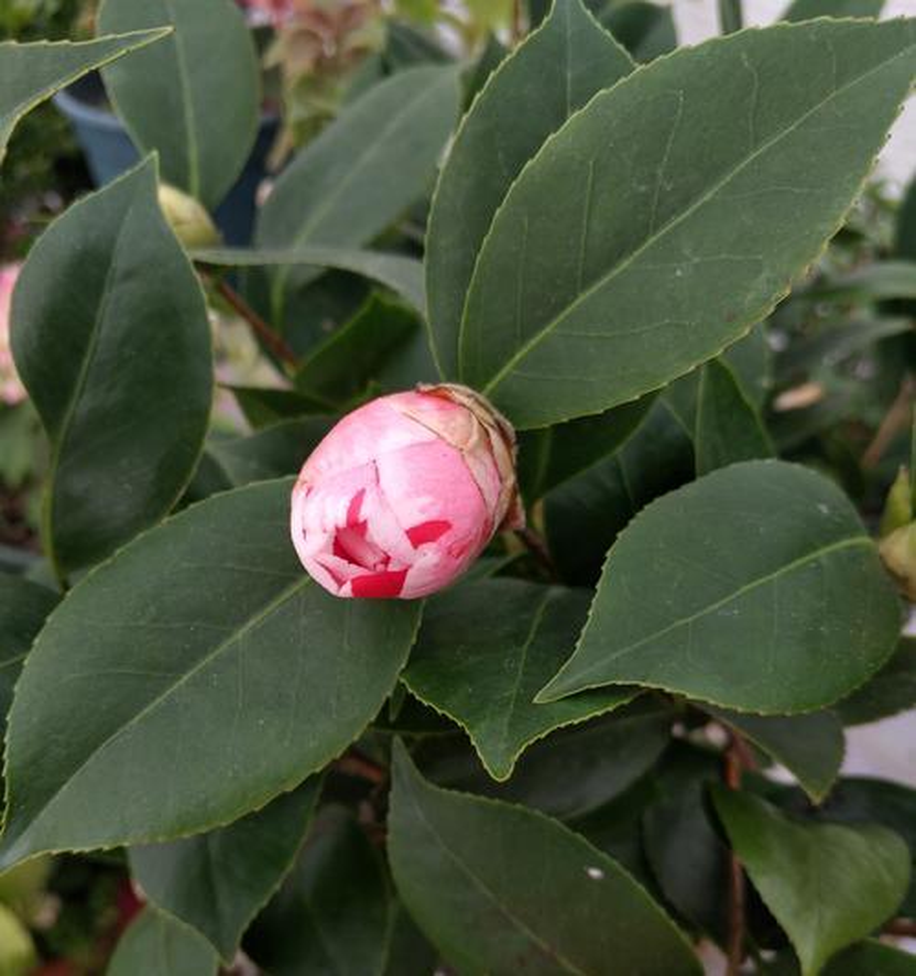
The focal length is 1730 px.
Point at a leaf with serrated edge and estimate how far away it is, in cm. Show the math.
Pixel: (114, 367)
Edges: (103, 557), (121, 176)
Size in the image = √((121 − 103)² + (557 − 176)²) = 381 px
True size ≈ 6.6 cm
Distance from the camera = focal length × true size ÷ size in the image = 1730 × 6.6 ÷ 381 = 30.0 cm
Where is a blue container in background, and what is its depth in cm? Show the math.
Pixel: (125, 154)
Edges: (55, 103), (255, 198)
Size in the image = √((255 − 55)² + (198 − 103)²) = 221 px
True size ≈ 9.4 cm
Distance from the camera = focal length × true size ÷ size in the image = 1730 × 9.4 ÷ 221 = 73.6 cm
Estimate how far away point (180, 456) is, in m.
0.304
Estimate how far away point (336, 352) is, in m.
0.351
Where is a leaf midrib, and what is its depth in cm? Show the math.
Pixel: (709, 608)
Edges: (548, 685), (863, 535)
Size in the image = √((863 − 548)² + (685 − 535)²) = 349 px
True size ≈ 5.6 cm
Distance from the camera = focal length × true size ÷ size in the image = 1730 × 5.6 ÷ 349 = 27.8 cm
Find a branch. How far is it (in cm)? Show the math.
Pixel: (257, 325)
Edges: (217, 281), (295, 365)
Size in the image = √((295 − 217)² + (365 − 281)²) = 115 px
True size ≈ 2.6 cm
Distance from the camera = focal length × true size ÷ size in the image = 1730 × 2.6 ÷ 115 = 39.1 cm
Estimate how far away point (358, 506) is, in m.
0.238
